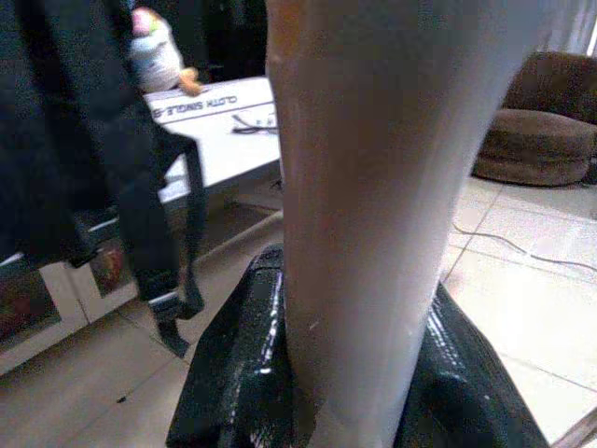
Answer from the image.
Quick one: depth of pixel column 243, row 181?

~50.5 centimetres

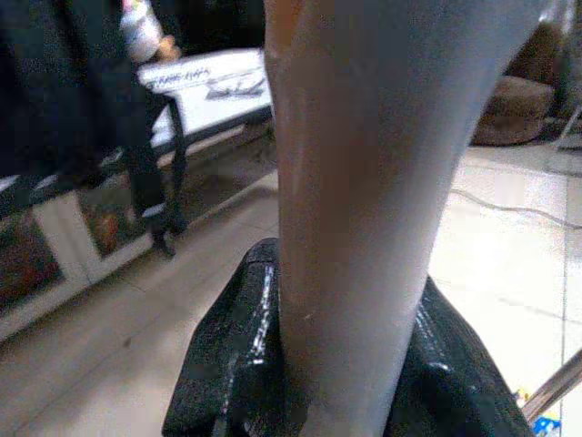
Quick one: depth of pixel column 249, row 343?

~5.6 centimetres

